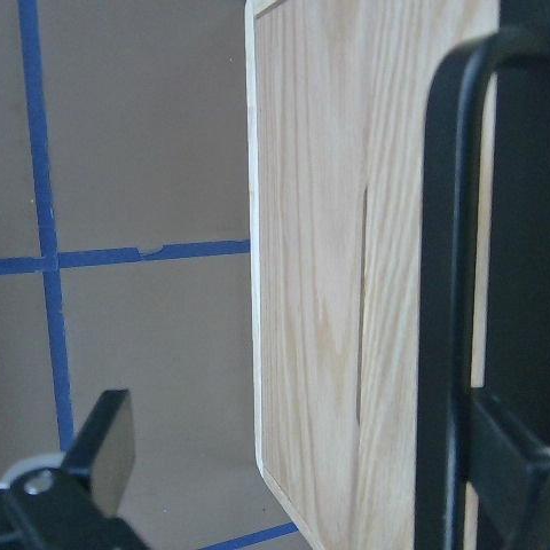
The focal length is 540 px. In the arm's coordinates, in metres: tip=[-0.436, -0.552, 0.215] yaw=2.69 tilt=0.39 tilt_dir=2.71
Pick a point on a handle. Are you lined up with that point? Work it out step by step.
Handle: pixel (452, 163)
Spot straight below the gripper: (154, 275)
Error right in the image ≈ 0.029 m
Error up in the image ≈ 0.070 m
Image right, in the arm's axes = (cos(yaw), sin(yaw)) = (cos(2.69), sin(2.69)) = (-0.900, 0.436)
Image up, in the arm's axes = (-sin(yaw), cos(yaw)) = (-0.436, -0.900)
Move = error right * image right + error up * image up = 0.029 * (-0.900, 0.436) + 0.070 * (-0.436, -0.900) = (-0.057, -0.050) m
Goal = tip + move = (-0.436, -0.552) + (-0.057, -0.050) = (-0.493, -0.602) m
Distance to move = sqrt((-0.057)^2 + (-0.050)^2) = 0.076 m
Lined up (within 0.02 m)? 0.076 >= 0.02, so no
